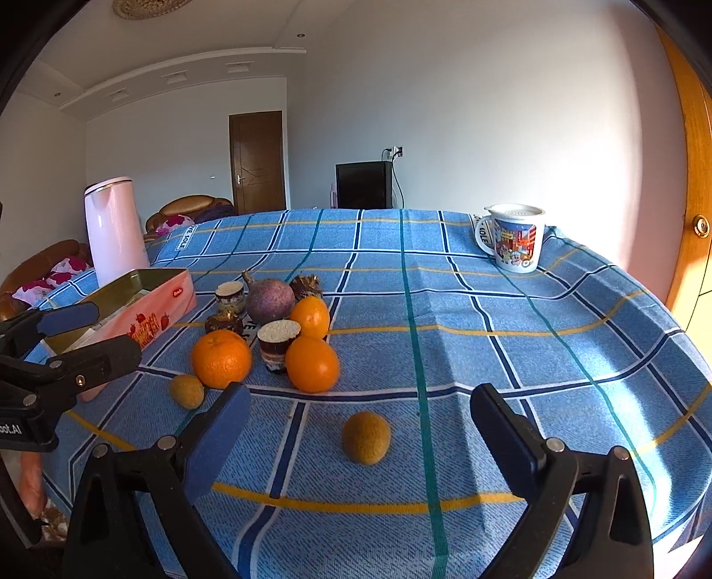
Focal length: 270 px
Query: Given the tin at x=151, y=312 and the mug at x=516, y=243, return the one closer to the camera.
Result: tin
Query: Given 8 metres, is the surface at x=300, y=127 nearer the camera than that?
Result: yes
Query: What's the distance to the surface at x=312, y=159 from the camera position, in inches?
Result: 118.2
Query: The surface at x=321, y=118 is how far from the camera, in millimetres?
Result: 2504
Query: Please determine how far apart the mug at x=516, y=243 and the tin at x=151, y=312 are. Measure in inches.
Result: 18.8
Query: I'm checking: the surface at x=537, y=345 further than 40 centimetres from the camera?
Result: no
